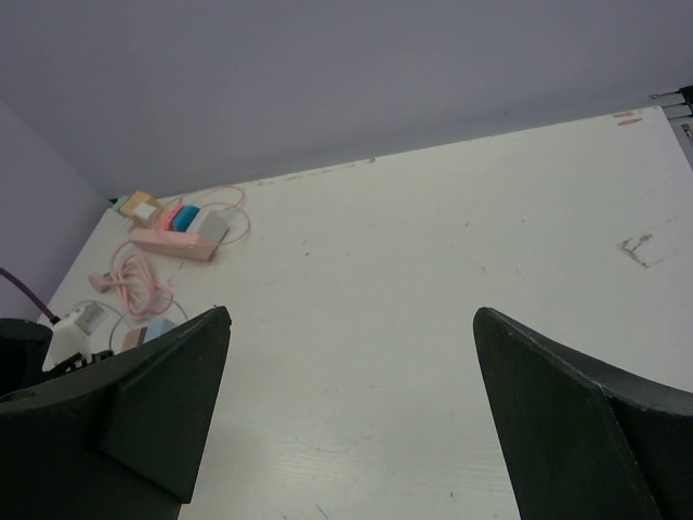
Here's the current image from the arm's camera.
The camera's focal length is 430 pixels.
Question: Check which of the spot at pixel column 383, row 217 and the spot at pixel column 181, row 462 is farther from the camera. Return JSON.
Answer: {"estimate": "spot at pixel column 383, row 217"}

Question: How far into the scene is the spot at pixel column 434, row 327, counting from the camera in mm? Return JSON.
Answer: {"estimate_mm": 527}

Question: How far does the camera sit from the spot at pixel column 371, row 399 in mm? Return JSON.
Answer: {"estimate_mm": 499}

Question: What's the as-the-crow-flies distance from the spot at pixel column 225, row 94 to the spot at pixel column 181, row 462 in mm? Return JSON.
Answer: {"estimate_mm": 738}

Question: I'd like the distance from the camera to the spot at pixel column 30, row 121. Give it in mm. Return JSON.
Answer: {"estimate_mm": 849}

